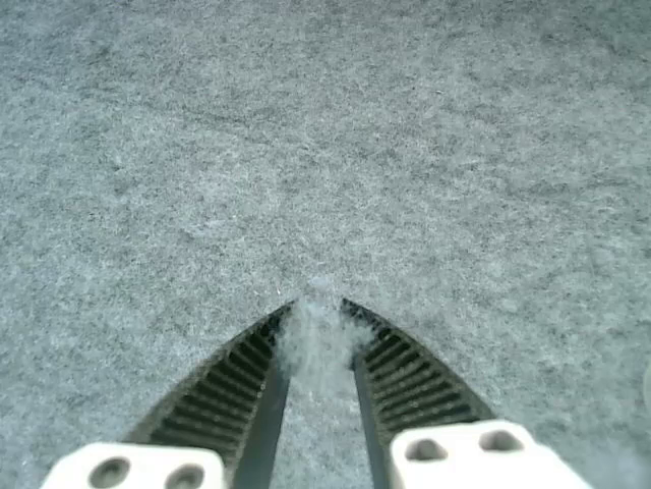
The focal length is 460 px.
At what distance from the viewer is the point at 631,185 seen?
19.2cm

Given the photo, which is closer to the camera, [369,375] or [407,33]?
[369,375]

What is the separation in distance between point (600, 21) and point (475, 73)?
7.1 centimetres

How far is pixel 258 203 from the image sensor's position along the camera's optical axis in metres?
0.20

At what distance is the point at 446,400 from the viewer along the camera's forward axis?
93 millimetres

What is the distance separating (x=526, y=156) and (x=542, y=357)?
0.09 meters

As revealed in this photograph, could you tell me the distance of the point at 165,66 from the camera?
236mm

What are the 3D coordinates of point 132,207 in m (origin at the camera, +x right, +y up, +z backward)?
(-0.086, 0.016, -0.205)

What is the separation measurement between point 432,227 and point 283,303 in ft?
0.23

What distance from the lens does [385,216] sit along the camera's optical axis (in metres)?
0.19

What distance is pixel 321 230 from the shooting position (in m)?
0.19

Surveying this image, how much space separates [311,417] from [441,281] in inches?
2.81

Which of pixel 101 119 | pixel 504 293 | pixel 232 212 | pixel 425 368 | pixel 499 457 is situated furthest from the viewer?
pixel 101 119

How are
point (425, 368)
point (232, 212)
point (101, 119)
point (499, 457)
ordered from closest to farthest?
point (499, 457)
point (425, 368)
point (232, 212)
point (101, 119)

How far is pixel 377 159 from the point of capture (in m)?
0.20

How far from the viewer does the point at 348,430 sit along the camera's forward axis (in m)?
0.16

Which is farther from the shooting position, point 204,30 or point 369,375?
point 204,30

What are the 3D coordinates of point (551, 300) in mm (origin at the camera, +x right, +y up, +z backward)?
(87, -22, -176)

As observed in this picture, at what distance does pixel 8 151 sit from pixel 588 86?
27.6 centimetres

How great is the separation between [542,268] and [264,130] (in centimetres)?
13.4

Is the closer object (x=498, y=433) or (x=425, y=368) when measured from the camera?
(x=498, y=433)

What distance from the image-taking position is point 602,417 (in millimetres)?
159

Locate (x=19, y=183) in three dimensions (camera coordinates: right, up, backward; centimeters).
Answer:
(-14.2, 2.8, -21.4)
